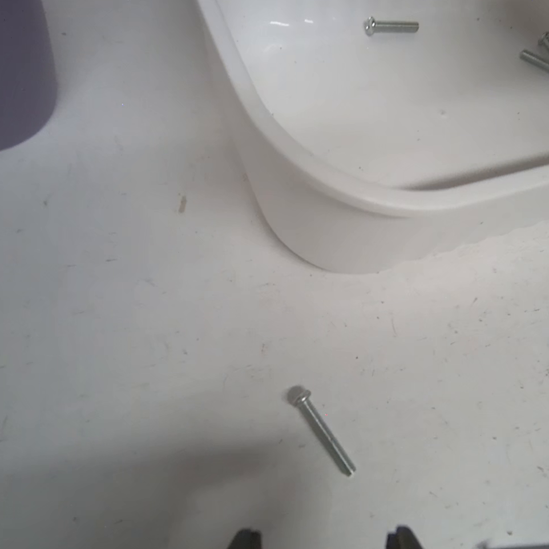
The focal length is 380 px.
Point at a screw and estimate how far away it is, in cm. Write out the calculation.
Pixel: (299, 395)
Opposite edges: (292, 387), (355, 469)
Span in the image = sqrt((355 - 292)^2 + (469 - 387)^2) = 103 px
Real span: about 3.7 cm
Distance = focal length * real span / span in the image = 380 * 3.7 / 103 = 13.7 cm
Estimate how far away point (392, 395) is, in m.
0.155
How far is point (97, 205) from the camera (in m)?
0.157
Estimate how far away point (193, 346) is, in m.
0.146
